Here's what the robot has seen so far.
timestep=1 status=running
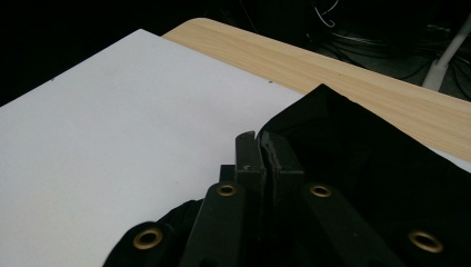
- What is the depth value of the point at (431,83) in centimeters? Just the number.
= 114.2
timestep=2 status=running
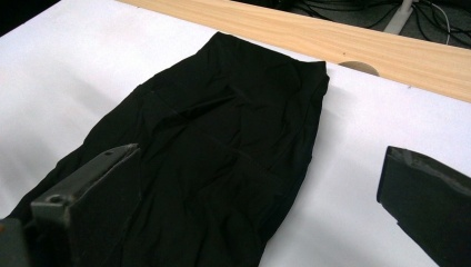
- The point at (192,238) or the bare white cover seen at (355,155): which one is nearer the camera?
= point at (192,238)
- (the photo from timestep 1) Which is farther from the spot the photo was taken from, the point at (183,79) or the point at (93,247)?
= point at (183,79)
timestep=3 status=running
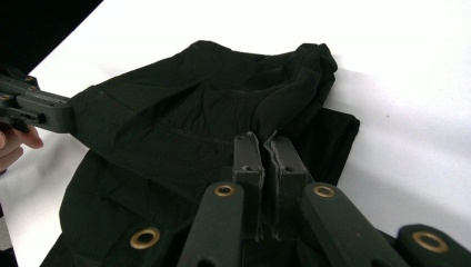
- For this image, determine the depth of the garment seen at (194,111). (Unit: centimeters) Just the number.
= 17.8
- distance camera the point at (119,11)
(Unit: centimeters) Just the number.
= 44.7
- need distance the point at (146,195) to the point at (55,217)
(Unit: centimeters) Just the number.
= 12.5
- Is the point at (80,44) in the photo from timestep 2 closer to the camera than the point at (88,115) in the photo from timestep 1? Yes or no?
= no
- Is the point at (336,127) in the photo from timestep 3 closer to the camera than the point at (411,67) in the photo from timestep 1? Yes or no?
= yes
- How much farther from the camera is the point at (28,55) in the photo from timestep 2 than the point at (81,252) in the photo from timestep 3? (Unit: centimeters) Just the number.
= 19.7
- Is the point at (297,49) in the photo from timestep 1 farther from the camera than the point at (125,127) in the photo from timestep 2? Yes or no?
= yes
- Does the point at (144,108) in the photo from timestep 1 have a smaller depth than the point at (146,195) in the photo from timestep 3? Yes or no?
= no
